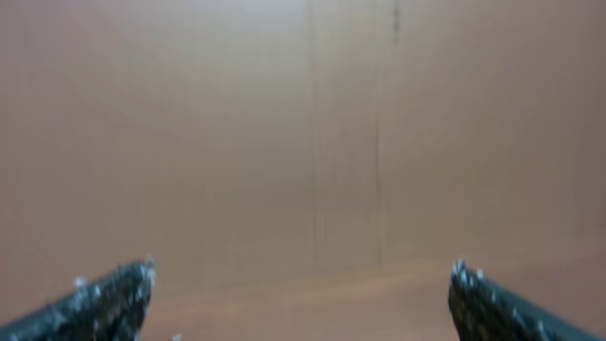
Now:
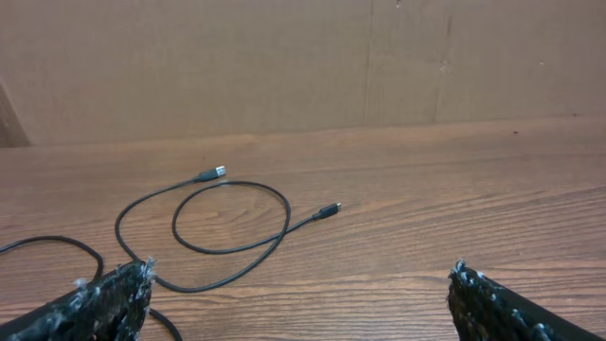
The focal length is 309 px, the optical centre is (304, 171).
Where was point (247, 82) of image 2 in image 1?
[208, 246]
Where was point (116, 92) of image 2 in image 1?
[76, 265]
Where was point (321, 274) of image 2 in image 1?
out of view
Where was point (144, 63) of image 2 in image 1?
[109, 236]
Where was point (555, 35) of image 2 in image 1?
[461, 189]
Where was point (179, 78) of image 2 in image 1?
[142, 247]
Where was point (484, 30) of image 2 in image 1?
[406, 189]
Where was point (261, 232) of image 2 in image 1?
out of view
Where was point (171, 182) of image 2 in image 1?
out of view
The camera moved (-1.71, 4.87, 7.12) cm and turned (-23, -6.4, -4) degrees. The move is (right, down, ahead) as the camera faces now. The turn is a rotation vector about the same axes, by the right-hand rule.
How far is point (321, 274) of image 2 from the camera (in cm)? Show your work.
Same point in image 1: out of view, so can't triangulate
Depth by eye ~ 30.8 cm
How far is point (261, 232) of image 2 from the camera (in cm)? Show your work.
Same point in image 1: out of view, so can't triangulate
Depth by eye ~ 36.6 cm
